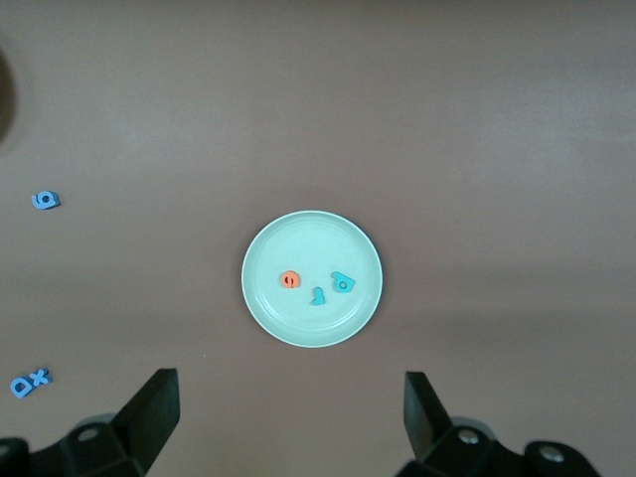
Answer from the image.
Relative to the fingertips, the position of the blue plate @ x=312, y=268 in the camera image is higher.
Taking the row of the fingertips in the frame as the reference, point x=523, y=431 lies below it.
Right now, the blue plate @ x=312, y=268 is 40cm from the gripper tips.
